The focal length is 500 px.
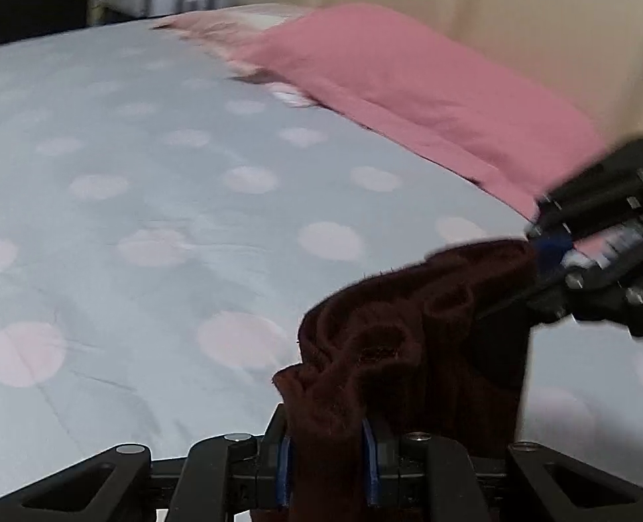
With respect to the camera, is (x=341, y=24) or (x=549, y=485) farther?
(x=341, y=24)

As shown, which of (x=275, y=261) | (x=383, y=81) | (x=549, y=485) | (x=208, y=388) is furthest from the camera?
(x=383, y=81)

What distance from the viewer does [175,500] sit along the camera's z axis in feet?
0.249

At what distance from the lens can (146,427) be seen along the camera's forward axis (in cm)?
31.5

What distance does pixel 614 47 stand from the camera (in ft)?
2.668

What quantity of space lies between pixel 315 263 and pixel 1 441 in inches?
13.16

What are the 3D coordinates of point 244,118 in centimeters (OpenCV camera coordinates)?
(-12.5, -23.2, 77.7)

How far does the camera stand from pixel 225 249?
493mm

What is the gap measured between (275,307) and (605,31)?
2.920ft

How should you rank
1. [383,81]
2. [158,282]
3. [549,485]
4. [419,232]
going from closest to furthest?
1. [549,485]
2. [158,282]
3. [419,232]
4. [383,81]

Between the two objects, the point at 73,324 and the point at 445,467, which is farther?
the point at 73,324

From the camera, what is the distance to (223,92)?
2.832 ft

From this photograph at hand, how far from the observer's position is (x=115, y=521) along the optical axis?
0.066 m

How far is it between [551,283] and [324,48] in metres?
0.813

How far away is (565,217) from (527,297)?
0.141 ft

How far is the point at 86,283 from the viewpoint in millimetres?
418

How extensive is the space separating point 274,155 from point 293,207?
14.1 centimetres

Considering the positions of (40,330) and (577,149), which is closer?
(40,330)

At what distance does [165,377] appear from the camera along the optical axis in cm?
35.4

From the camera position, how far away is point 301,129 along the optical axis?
77.4 cm

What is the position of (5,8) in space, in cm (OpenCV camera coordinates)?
(-134.2, -110.8, 159.1)

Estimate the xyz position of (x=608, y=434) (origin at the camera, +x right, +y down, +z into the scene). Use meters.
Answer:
(0.262, 0.153, 0.375)

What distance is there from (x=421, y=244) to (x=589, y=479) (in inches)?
19.59
